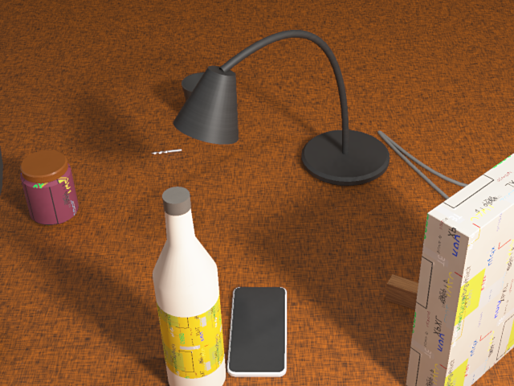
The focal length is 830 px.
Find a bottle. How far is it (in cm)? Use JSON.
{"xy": [188, 300], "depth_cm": 94.6}
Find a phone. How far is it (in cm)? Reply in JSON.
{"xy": [258, 332], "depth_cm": 113.0}
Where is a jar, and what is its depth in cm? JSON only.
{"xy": [49, 187], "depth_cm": 128.4}
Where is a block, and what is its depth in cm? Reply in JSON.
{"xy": [401, 291], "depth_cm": 115.5}
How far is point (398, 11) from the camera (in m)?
1.901
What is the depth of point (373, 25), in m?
1.851
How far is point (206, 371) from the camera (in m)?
1.029
